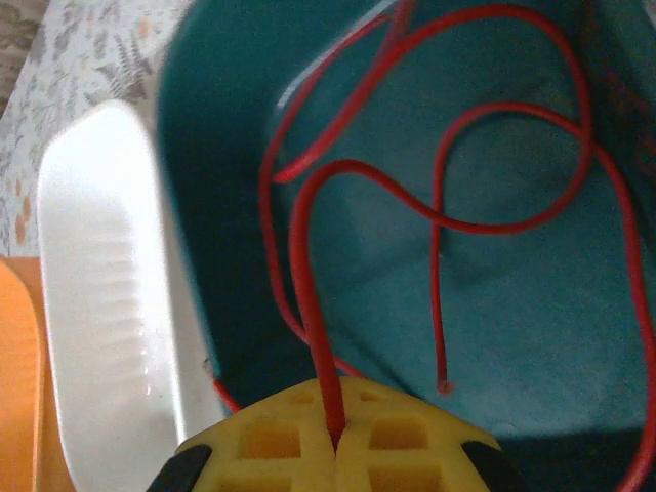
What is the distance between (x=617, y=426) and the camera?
0.437ft

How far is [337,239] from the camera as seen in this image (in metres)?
0.198

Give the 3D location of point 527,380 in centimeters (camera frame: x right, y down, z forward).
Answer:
(7.4, 5.1, 15.0)

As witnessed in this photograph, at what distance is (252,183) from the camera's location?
20.7 cm

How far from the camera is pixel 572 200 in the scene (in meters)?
0.137

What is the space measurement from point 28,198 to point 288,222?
44.4 cm

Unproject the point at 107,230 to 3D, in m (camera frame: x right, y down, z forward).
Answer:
(-0.173, -0.012, 0.307)

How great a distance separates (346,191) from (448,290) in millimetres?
66

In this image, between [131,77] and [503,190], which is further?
[131,77]

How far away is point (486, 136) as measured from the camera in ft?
0.501

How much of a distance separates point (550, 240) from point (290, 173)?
0.413 feet

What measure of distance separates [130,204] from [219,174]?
156mm

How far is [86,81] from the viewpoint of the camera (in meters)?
0.365

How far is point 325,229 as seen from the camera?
202 mm

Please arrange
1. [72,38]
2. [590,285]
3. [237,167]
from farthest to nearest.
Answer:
[72,38]
[237,167]
[590,285]

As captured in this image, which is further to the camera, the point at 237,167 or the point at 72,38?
the point at 72,38

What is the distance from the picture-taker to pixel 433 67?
0.535 feet
